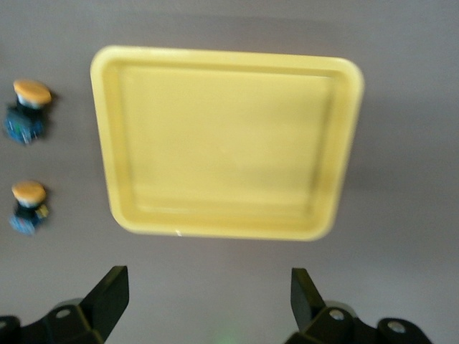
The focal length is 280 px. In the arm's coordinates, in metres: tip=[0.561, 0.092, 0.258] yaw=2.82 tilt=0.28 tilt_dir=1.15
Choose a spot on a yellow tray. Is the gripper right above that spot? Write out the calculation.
Yellow tray: pixel (225, 143)
Where the gripper would land: (226, 146)
Error right in the image ≈ -0.002 m
Error up in the image ≈ 0.005 m
Image right, in the arm's axes = (cos(yaw), sin(yaw)) = (cos(2.82), sin(2.82)) = (-0.949, 0.316)
Image up, in the arm's axes = (-sin(yaw), cos(yaw)) = (-0.316, -0.949)
Move = error right × image right + error up × image up = -0.002 × (-0.949, 0.316) + 0.005 × (-0.316, -0.949) = (0.000, -0.005) m
Goal = tip + move = (0.561, 0.092) + (0.000, -0.005) = (0.561, 0.087) m
Length of the move = √(0.000² + (-0.005)²) = 0.005 m
Lined up (within 0.02 m)? 0.005 < 0.02, so yes
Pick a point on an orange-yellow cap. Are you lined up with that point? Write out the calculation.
Orange-yellow cap: pixel (34, 92)
Where the gripper would land: (226, 146)
Error right in the image ≈ -0.245 m
Error up in the image ≈ 0.080 m
Image right, in the arm's axes = (cos(yaw), sin(yaw)) = (cos(2.82), sin(2.82)) = (-0.949, 0.316)
Image up, in the arm's axes = (-sin(yaw), cos(yaw)) = (-0.316, -0.949)
Move = error right × image right + error up × image up = -0.245 × (-0.949, 0.316) + 0.080 × (-0.316, -0.949) = (0.207, -0.153) m
Goal = tip + move = (0.561, 0.092) + (0.207, -0.153) = (0.768, -0.061) m
Length of the move = √(0.207² + (-0.153)²) = 0.257 m
Lined up (within 0.02 m)? 0.257 ≥ 0.02, so no
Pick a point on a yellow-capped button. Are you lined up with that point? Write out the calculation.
Yellow-capped button: pixel (29, 191)
Where the gripper would land: (226, 146)
Error right in the image ≈ -0.297 m
Error up in the image ≈ -0.065 m
Image right, in the arm's axes = (cos(yaw), sin(yaw)) = (cos(2.82), sin(2.82)) = (-0.949, 0.316)
Image up, in the arm's axes = (-sin(yaw), cos(yaw)) = (-0.316, -0.949)
Move = error right × image right + error up × image up = -0.297 × (-0.949, 0.316) + (-0.065) × (-0.316, -0.949) = (0.302, -0.032) m
Goal = tip + move = (0.561, 0.092) + (0.302, -0.032) = (0.863, 0.060) m
Length of the move = √(0.302² + (-0.032)²) = 0.304 m
Lined up (within 0.02 m)? 0.304 ≥ 0.02, so no
